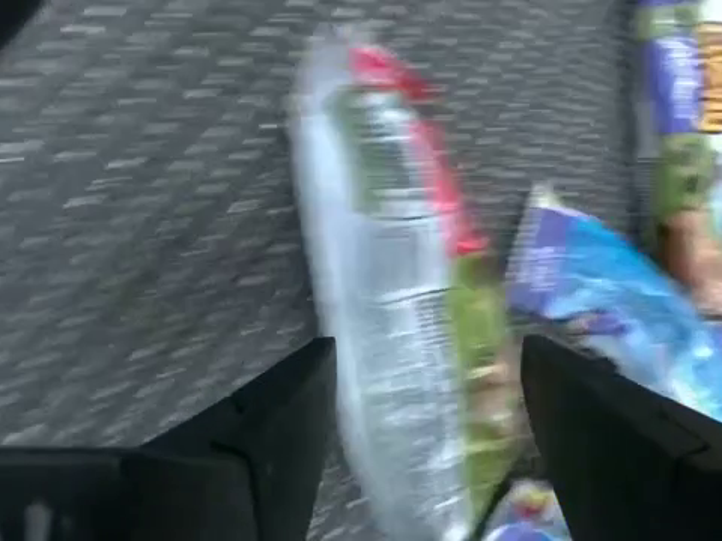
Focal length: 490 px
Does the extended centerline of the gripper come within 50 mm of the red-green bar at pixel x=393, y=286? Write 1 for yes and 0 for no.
1
